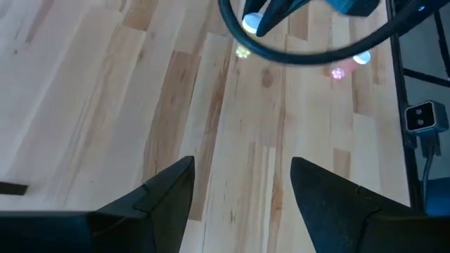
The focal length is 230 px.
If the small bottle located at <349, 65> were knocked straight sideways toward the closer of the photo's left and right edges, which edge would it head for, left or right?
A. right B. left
A

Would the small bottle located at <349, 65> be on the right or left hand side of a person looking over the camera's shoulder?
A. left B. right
B

